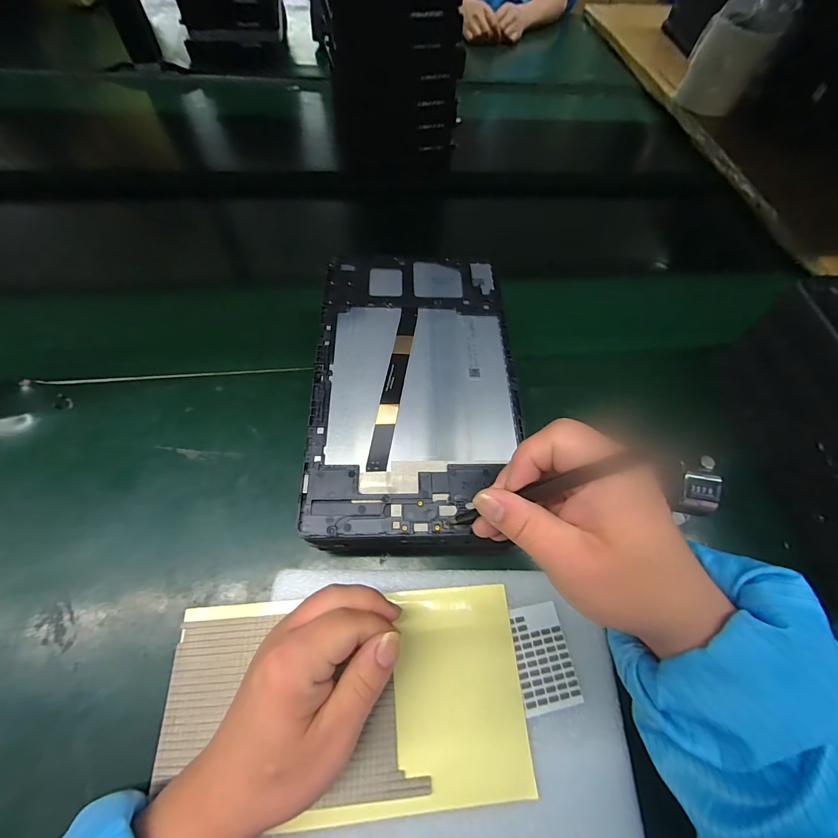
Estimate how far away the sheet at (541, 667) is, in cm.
25.9
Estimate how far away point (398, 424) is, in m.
0.27
